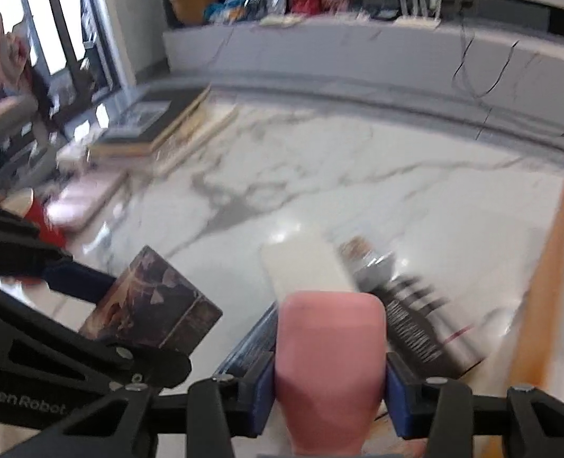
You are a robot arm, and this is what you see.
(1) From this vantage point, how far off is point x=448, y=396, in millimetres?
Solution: 83 millimetres
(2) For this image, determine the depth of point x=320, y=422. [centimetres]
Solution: 11.5 centimetres
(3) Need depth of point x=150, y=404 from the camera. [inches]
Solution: 3.2 inches
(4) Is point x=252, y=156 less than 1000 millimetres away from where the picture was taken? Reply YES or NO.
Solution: YES
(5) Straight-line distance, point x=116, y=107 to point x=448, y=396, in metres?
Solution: 2.634 metres
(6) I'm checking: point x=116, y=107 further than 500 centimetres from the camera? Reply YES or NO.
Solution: NO
